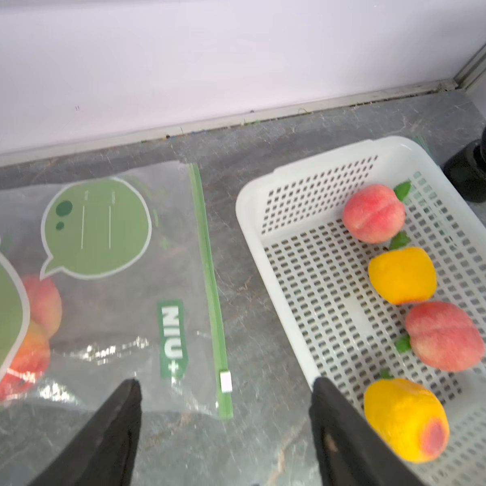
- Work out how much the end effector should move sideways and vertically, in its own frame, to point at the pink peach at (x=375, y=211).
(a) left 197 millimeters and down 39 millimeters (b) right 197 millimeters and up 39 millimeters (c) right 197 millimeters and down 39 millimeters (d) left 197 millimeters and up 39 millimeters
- c
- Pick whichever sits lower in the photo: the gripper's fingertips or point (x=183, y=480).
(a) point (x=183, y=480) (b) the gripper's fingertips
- a
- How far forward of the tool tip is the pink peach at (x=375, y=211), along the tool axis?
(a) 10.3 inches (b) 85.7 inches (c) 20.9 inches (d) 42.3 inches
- a
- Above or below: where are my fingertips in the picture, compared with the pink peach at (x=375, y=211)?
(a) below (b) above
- a
